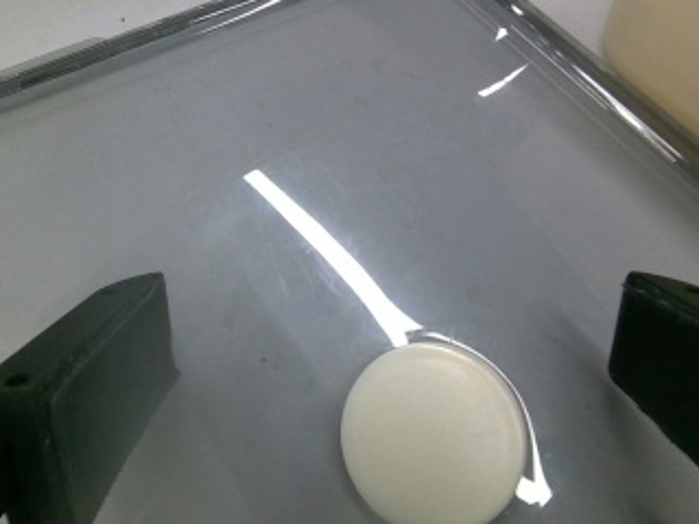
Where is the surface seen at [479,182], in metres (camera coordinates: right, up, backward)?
(0.034, 0.021, -0.125)

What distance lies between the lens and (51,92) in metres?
0.147

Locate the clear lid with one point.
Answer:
(215, 164)

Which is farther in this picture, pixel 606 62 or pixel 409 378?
pixel 606 62

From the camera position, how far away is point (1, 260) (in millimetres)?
120

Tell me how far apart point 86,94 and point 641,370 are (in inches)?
6.41

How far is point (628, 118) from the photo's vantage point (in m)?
0.133

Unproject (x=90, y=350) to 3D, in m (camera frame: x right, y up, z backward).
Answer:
(-0.034, -0.011, -0.061)

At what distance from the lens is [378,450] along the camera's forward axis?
0.291ft

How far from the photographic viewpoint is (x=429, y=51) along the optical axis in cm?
14.9

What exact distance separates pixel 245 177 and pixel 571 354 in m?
0.091

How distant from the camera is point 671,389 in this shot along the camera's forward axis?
7.4cm

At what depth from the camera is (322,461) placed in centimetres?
9.4

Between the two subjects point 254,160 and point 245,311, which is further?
point 254,160

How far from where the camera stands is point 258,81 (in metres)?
0.146

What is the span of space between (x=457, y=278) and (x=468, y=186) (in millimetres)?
27

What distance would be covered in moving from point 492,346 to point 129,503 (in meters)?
0.081

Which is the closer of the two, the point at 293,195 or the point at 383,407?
the point at 383,407
